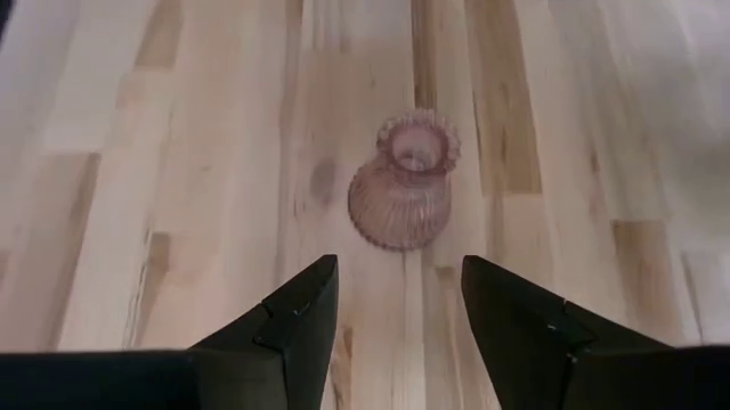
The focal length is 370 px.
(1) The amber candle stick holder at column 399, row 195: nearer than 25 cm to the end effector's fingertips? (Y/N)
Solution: Y.
